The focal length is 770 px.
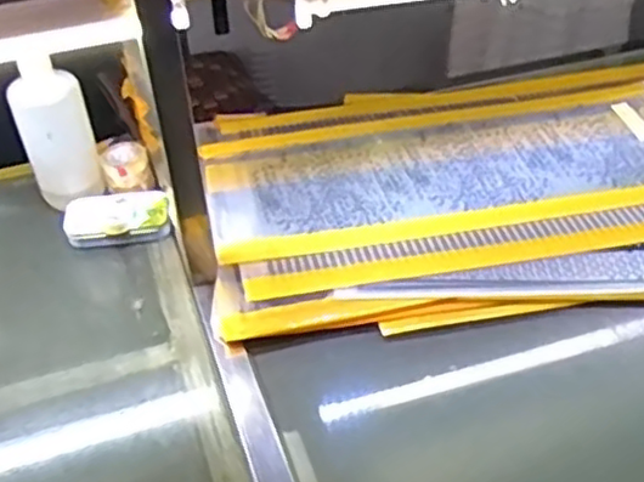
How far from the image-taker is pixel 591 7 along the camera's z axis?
1700 millimetres

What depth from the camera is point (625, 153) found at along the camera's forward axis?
0.912 metres

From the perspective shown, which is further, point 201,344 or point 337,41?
point 337,41

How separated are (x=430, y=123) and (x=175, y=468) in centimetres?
54.7

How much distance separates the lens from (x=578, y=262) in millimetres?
771

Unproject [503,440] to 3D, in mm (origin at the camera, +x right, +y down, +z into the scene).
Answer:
(173, 190, 720)

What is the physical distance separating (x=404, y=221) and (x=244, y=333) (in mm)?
230

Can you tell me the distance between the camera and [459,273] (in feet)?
2.506

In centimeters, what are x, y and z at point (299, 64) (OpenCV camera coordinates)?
(-5.3, -40.1, 186.1)

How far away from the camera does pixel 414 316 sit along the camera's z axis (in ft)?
2.385

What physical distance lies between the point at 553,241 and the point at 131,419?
1.701ft

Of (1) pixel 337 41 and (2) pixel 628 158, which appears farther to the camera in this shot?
(1) pixel 337 41

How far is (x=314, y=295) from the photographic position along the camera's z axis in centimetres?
74.6

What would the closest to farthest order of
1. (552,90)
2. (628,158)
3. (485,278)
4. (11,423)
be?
(11,423) → (485,278) → (628,158) → (552,90)

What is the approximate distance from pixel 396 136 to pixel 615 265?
31.2cm

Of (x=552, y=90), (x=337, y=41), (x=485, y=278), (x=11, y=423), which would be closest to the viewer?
(x=11, y=423)

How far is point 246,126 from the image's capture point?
968mm

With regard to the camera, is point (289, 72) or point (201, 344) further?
point (289, 72)

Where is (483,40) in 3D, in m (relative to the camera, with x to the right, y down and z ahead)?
(0.338, -0.414, 1.702)

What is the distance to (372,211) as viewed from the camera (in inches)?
33.30

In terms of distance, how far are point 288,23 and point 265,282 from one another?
0.785 ft

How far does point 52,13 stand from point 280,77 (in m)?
1.266

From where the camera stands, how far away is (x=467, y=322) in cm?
72.7
